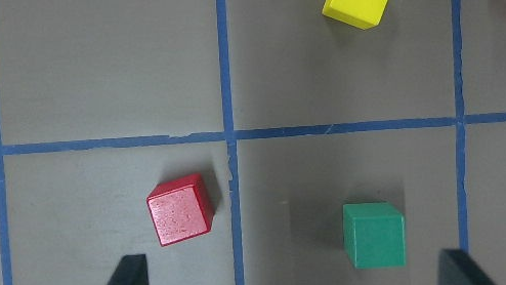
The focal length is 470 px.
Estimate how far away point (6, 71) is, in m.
0.48
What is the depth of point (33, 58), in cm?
48.4
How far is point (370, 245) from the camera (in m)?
0.45
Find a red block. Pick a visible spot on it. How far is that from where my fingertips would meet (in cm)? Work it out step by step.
Where the fingertips would meet: pixel (289, 262), depth ≈ 16.0 cm
Red block: pixel (179, 209), depth ≈ 44.2 cm
Forward = object depth - fingertip depth = 44.2 - 16.0 = 28.2 cm
Right of the fingertips ≈ -8.0 cm
Down from the fingertips ≈ 5.2 cm
Total distance = sqrt(forward^2 + right^2 + down^2) = sqrt(28.2^2 + (-8.0)^2 + 5.2^2) = 29.8 cm
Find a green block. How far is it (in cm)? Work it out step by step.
Position in the image: (373, 234)
Edges: (372, 202), (376, 267)
Size in pixels = sqrt((376 - 372)^2 + (267 - 202)^2) = 65 px
True size ≈ 6.5 cm
Depth = focal length * true size / size in pixels = 470 * 6.5 / 65 = 47.0 cm
